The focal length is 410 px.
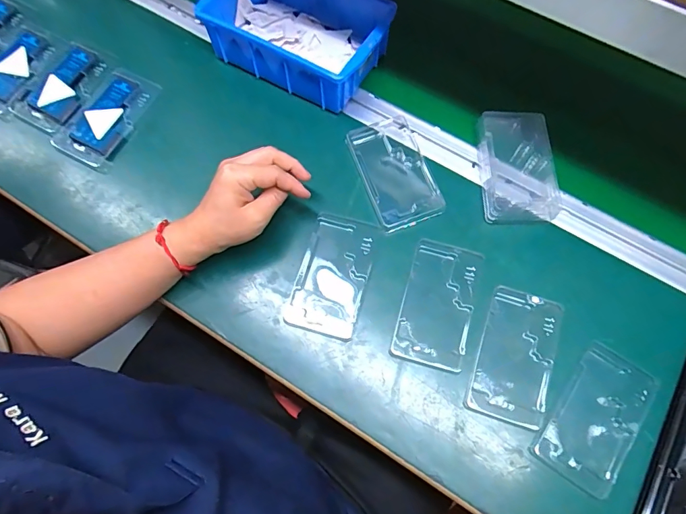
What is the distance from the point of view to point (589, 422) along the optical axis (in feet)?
1.225

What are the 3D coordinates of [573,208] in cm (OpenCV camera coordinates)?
(25.0, -5.2, 44.3)

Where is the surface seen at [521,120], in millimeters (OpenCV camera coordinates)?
(201, -153, 467)

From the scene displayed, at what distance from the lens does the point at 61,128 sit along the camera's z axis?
504 millimetres

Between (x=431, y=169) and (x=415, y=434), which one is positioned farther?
(x=431, y=169)

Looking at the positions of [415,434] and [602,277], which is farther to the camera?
[602,277]

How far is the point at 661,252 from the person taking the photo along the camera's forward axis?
0.435 meters

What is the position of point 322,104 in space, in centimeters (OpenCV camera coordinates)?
(-2.3, -17.8, 49.1)

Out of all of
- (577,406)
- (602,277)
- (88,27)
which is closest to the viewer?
(577,406)

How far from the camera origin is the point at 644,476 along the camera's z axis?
0.352 m

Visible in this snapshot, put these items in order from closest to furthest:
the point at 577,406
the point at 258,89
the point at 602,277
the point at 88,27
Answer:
the point at 577,406 → the point at 602,277 → the point at 258,89 → the point at 88,27

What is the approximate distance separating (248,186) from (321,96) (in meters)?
0.161

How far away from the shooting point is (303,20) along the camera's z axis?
0.541 meters

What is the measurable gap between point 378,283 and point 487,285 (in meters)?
0.112

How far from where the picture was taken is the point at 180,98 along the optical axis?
52.3 centimetres

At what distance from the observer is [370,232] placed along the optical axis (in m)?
0.443

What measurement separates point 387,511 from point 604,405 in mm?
285

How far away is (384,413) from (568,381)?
0.589 ft

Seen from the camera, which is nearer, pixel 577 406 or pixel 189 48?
pixel 577 406

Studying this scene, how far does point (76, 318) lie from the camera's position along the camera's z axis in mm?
388

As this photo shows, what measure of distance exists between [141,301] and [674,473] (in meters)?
0.514

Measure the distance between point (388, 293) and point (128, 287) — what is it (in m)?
0.253

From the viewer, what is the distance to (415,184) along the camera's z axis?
458 millimetres
